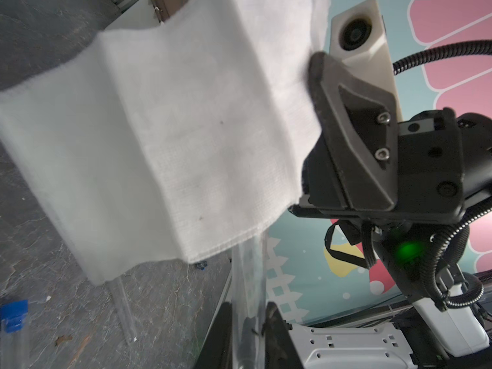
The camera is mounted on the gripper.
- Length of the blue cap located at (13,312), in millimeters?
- 22 mm
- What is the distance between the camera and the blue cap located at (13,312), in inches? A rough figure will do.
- 7 in
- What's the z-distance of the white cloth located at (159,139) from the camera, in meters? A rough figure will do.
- 0.07 m
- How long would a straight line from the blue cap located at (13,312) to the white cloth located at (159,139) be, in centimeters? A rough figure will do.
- 23 cm
